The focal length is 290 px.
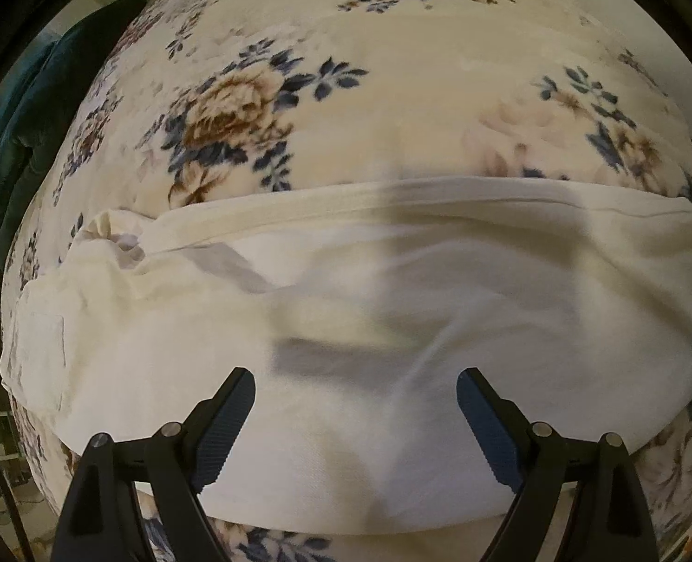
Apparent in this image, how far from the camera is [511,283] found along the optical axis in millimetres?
135

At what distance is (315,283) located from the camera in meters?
0.153

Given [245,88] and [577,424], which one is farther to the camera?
[245,88]

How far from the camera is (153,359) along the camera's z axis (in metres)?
0.167

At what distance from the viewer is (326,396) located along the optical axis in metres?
0.140

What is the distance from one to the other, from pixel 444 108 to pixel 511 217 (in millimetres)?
93

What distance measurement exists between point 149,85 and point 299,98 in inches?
10.57

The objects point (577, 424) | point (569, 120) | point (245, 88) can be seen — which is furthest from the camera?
point (245, 88)

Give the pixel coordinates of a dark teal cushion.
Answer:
(31, 114)

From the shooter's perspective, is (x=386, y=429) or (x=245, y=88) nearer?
(x=386, y=429)

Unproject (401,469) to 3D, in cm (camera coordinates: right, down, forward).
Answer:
(2.9, 10.0, 12.6)

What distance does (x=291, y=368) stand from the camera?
0.147 metres

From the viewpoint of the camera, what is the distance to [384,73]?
0.182m

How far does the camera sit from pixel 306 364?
0.146 m

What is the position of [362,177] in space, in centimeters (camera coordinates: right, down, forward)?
(1.0, -6.4, 16.8)

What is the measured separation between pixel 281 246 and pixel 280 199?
3.0cm

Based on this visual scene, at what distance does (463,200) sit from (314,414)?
14.2 centimetres

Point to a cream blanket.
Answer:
(398, 128)

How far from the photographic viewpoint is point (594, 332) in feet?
0.386
